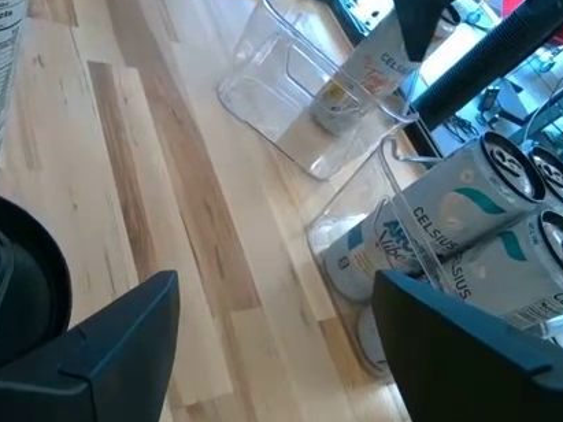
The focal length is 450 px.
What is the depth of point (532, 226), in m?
0.25
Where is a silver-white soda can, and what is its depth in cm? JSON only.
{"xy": [532, 274], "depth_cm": 24.1}
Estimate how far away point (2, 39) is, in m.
0.18
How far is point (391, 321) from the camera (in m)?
0.10
